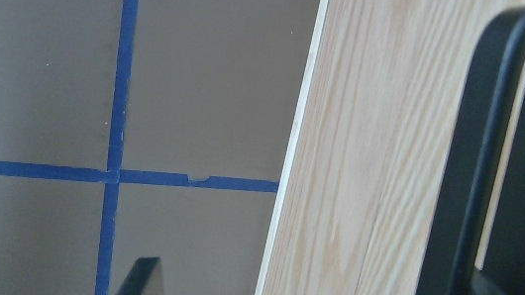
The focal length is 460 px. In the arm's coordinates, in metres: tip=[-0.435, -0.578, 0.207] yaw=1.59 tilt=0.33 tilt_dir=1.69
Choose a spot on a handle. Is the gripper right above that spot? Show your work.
Handle: pixel (466, 191)
Going straight down, the gripper lands at: (199, 166)
Gap right in the image ~ 0.032 m
Gap up in the image ~ 0.034 m, ignoring height (the point only appears below the landing spot because of the viewpoint)
Image right, in the arm's axes = (cos(yaw), sin(yaw)) = (cos(1.59), sin(1.59)) = (-0.019, 1.000)
Image up, in the arm's axes = (-sin(yaw), cos(yaw)) = (-1.000, -0.019)
Move = gap right * image right + gap up * image up = 0.032 * (-0.019, 1.000) + 0.034 * (-1.000, -0.019) = (-0.035, 0.031) m
Target = tip + move = (-0.435, -0.578) + (-0.035, 0.031) = (-0.470, -0.547) m
Length of the move = sqrt((-0.035)**2 + 0.031**2) = 0.047 m
Lined up (within 0.02 m)? 0.047 >= 0.02, so no
